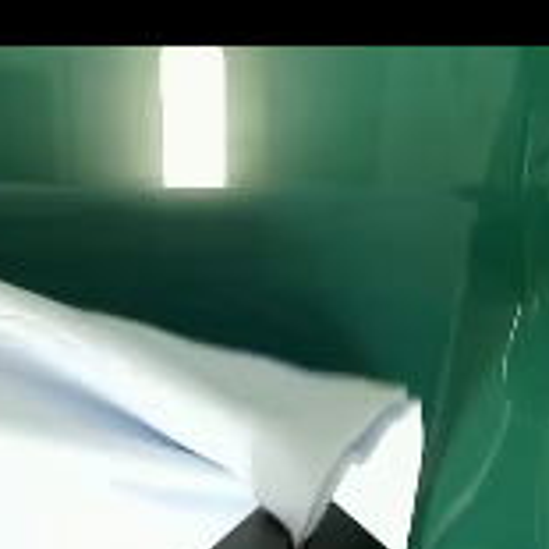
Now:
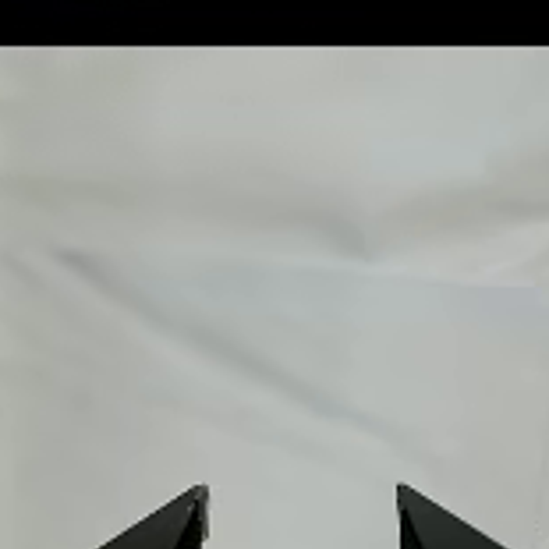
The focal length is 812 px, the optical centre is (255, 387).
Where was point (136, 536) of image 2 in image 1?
on the gripper
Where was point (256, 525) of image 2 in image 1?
out of view
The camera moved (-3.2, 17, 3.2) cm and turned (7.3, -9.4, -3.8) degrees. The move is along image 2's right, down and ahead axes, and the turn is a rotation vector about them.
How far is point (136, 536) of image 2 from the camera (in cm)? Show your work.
Same point in image 1: it moves with the camera, so can't triangulate
Estimated depth ≈ 14.0 cm
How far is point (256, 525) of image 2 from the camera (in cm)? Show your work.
Same point in image 1: out of view, so can't triangulate
Estimated depth ≈ 36.4 cm
